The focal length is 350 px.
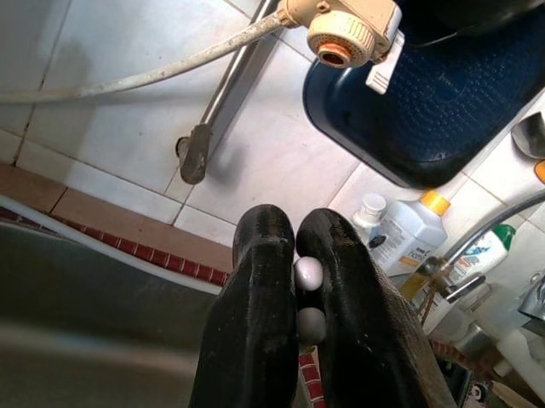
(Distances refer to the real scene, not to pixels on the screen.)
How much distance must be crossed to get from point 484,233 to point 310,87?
0.39 meters

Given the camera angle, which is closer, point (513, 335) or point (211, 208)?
point (211, 208)

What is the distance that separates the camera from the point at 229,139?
427mm

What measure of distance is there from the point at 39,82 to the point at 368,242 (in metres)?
0.40

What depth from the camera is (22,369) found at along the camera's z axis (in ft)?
1.21

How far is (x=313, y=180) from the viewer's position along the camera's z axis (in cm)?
48.6

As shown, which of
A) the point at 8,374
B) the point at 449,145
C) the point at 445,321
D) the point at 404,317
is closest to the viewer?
the point at 404,317

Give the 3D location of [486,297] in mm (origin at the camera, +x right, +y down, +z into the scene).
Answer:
(412, 183, 657)

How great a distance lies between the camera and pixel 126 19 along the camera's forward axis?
341 mm

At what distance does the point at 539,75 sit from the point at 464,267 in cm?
31.1

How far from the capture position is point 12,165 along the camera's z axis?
38.3cm

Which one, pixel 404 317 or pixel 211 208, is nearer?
pixel 404 317

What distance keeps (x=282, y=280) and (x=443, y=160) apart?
465 mm

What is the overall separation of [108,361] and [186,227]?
0.627 feet

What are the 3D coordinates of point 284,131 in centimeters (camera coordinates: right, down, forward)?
(1.3, -9.2, 43.9)

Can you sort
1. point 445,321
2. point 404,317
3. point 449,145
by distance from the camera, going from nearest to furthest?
point 404,317, point 449,145, point 445,321

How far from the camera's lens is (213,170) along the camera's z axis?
0.44m

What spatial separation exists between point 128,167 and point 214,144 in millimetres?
108

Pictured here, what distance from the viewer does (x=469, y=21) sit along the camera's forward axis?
0.30 m

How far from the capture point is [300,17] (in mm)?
217

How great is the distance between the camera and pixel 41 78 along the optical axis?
348mm

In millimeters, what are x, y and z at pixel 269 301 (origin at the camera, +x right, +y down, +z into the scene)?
(-1, 18, 61)
